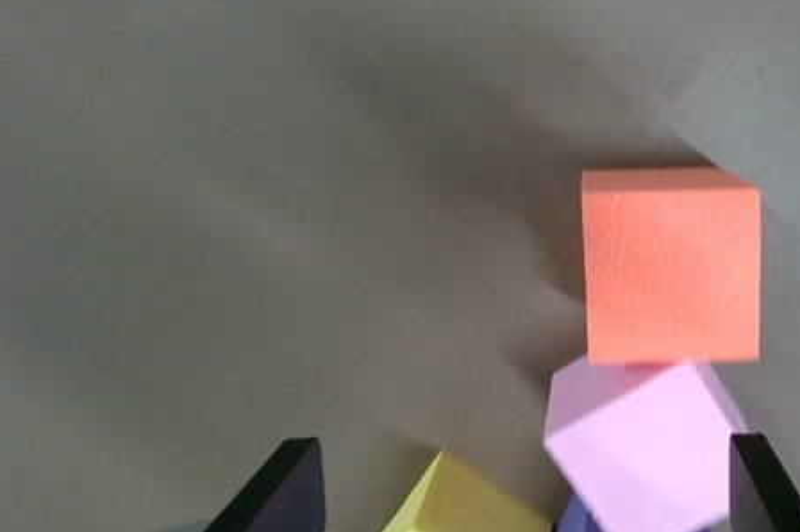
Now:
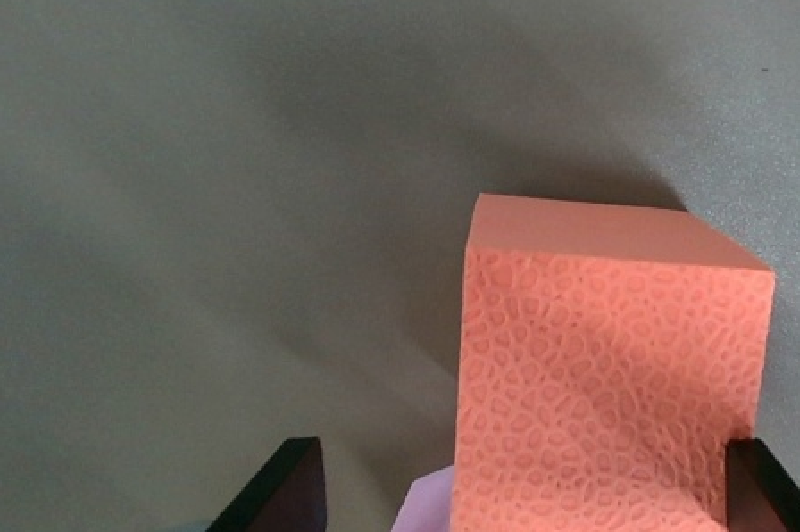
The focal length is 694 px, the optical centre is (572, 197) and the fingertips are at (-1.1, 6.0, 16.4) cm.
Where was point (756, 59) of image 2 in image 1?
[754, 61]
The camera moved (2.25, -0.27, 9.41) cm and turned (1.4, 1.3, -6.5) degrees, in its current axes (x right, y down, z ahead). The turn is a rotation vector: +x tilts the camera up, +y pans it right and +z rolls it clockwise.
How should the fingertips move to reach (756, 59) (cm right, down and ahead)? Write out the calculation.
Same point in image 1: (754, 61)
Lens distortion: small
With the camera's turn undone = (754, 61) rotated by (-1.4, -1.3, 6.5) degrees = (750, 100)
Parallax in y = 100 - 59 = 41 px
Pixels from centre = 100 - 197 = -97 px
Depth = (focal length * move down - pixels from centre * move ahead) / parallax = (694 * (-0.27) - (-97) * 9.41) / 41 = (-187.38 - (-912.77)) / 41 = 725.39 / 41 = 17.7 cm
Right of the camera = (x - centre x) * depth / focal length = (756 - 572) * 17.7 / 694 = 4.7 cm
Down from the camera = (y - centre y) * depth / focal length = (59 - 197) * 17.7 / 694 = -3.5 cm
Offset = (right, down, depth) - fingertips = (4.7, -3.5, 17.7) - (-1.1, 6.0, 16.4) = (5.8, -9.5, 1.3) cm
Between the fingers? no
